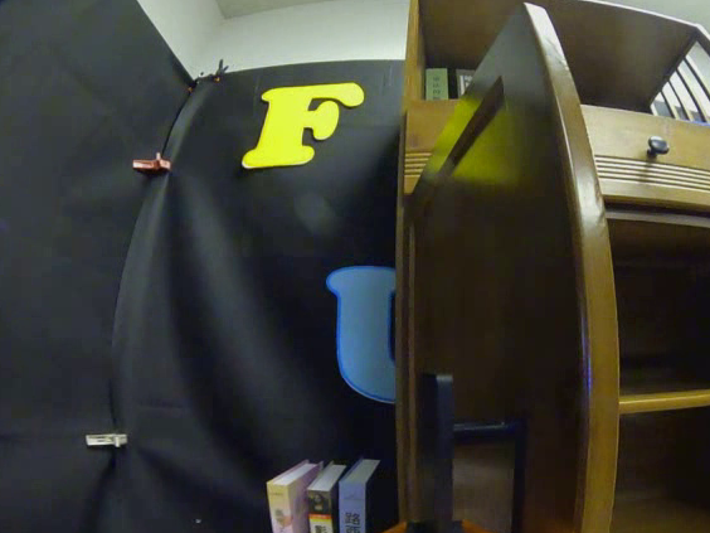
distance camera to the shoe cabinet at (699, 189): 338 millimetres
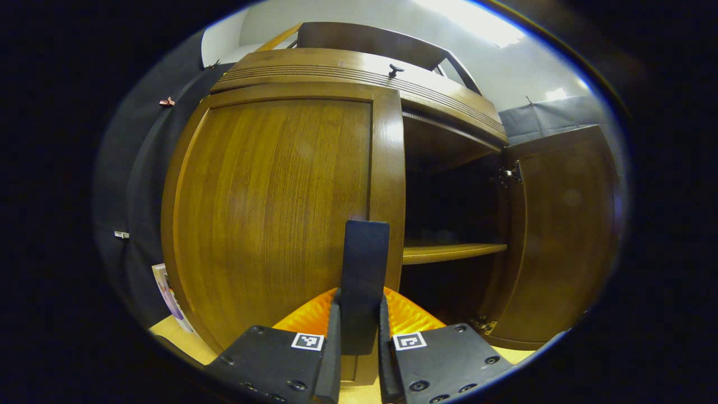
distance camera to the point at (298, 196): 159 millimetres
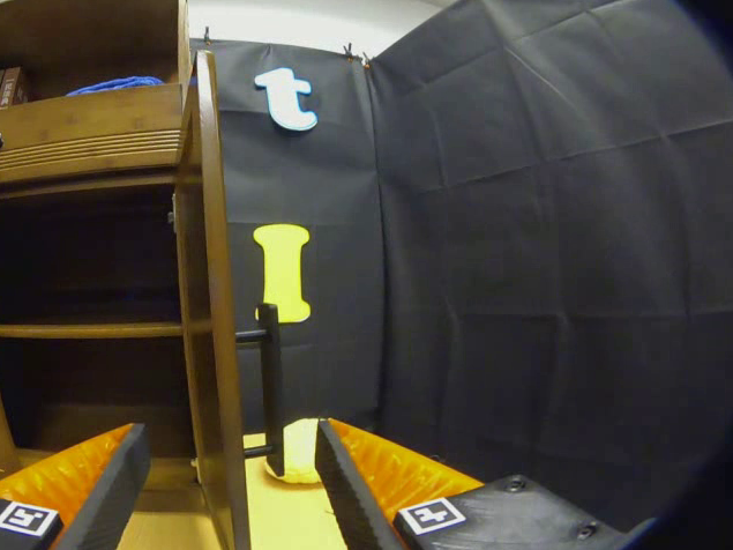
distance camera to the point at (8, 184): 302 millimetres
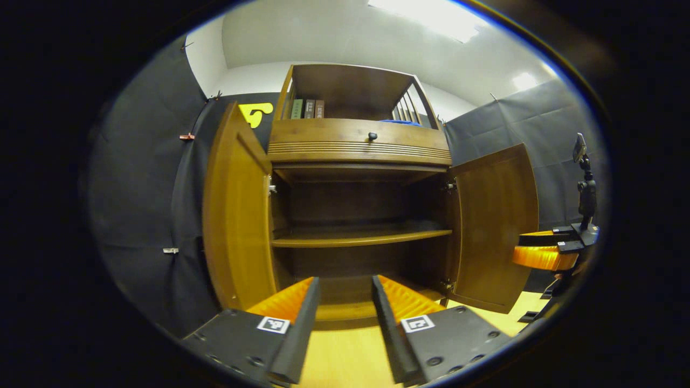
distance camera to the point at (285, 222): 594 millimetres
